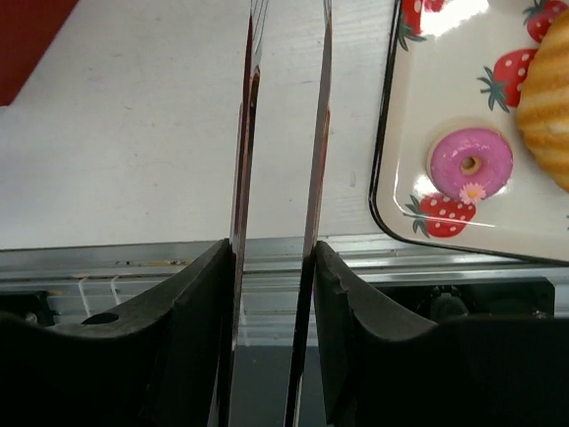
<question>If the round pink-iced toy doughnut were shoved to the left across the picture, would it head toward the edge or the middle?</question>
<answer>the middle</answer>
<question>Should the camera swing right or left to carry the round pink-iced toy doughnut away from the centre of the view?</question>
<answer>left</answer>
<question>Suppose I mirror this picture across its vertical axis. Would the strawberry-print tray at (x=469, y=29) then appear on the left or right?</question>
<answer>left</answer>
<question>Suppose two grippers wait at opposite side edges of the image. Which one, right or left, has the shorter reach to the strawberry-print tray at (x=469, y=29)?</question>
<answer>right</answer>
